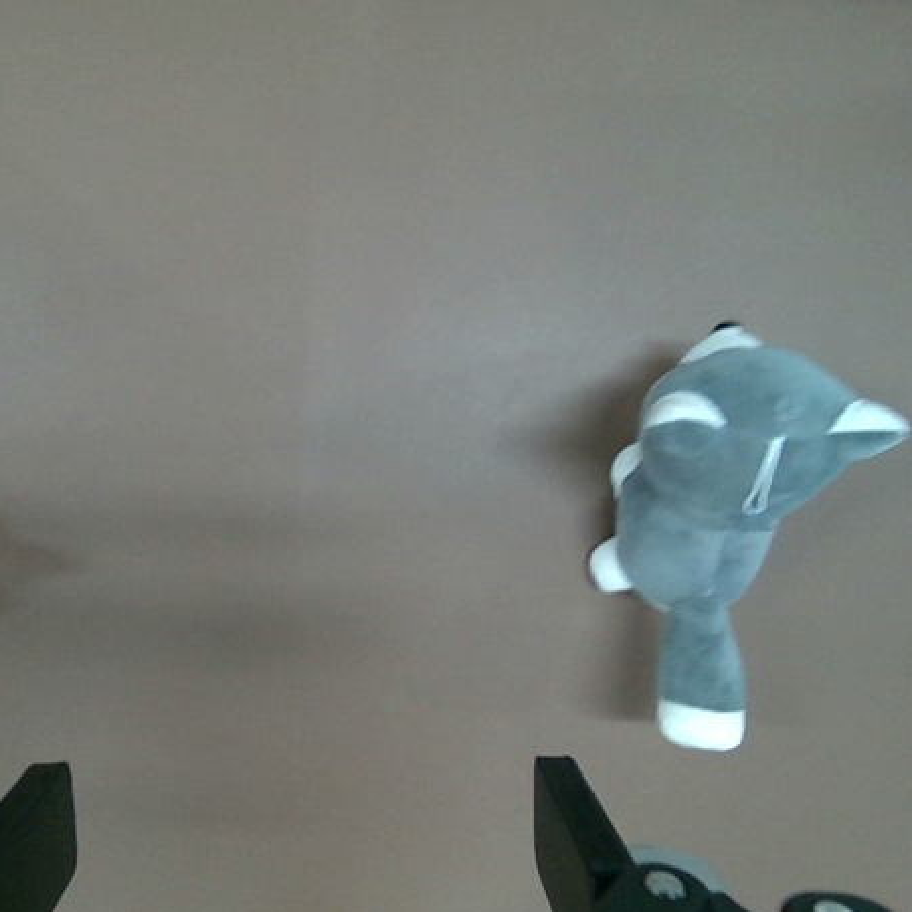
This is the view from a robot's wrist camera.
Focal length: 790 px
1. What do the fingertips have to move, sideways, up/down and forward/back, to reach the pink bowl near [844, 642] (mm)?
not visible
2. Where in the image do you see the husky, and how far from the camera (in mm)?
[726, 516], 472 mm
